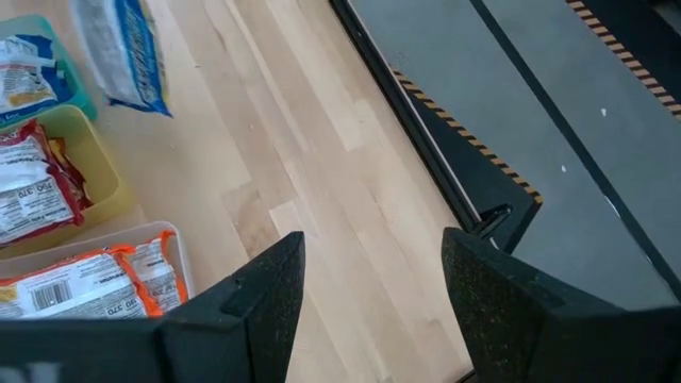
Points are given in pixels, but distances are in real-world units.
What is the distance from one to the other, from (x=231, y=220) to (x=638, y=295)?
1.91 m

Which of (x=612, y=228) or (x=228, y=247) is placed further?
(x=612, y=228)

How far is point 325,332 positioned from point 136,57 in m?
0.37

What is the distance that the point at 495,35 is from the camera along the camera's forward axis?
5.896 feet

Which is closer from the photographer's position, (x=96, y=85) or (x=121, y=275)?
(x=121, y=275)

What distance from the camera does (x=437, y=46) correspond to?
5.569 feet

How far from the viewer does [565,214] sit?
5.180 feet

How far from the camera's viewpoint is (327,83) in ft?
1.76

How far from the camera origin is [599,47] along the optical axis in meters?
1.92

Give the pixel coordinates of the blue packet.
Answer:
[121, 53]

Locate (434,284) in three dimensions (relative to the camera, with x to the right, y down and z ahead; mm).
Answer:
(134, 133, 483)

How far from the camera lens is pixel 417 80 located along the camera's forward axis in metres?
1.61

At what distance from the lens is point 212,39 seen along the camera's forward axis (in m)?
0.52

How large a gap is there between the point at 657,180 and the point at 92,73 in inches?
92.49

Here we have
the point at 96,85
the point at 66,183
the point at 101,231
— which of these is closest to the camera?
the point at 66,183

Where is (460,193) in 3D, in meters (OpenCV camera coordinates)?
(0.181, 0.005, 0.515)

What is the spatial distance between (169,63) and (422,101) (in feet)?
4.10

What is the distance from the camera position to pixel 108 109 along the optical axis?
1.524ft
